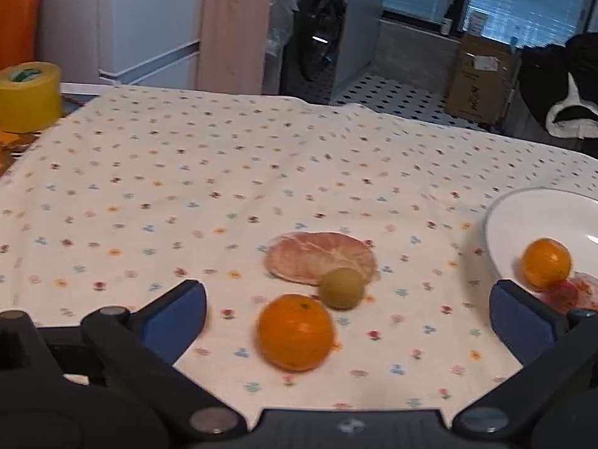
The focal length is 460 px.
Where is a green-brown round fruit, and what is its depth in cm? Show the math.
Position in the image: (342, 286)
Edges: (318, 288), (364, 288)
Size in the image = 364 - 318 = 46 px
True size ≈ 2.8 cm
Distance from the camera = focal length * true size / size in the image = 460 * 2.8 / 46 = 28.0 cm
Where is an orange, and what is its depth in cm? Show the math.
Position in the image: (294, 333)
Edges: (256, 332), (334, 332)
Size in the image = 334 - 256 = 78 px
True size ≈ 4.1 cm
Distance from the camera = focal length * true size / size in the image = 460 * 4.1 / 78 = 24.2 cm
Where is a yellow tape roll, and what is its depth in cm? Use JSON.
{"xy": [25, 90], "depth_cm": 36.7}
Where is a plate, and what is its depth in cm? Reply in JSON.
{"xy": [597, 232], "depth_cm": 37.5}
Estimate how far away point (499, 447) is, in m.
0.05
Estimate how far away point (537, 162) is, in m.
0.53
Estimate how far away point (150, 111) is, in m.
0.46
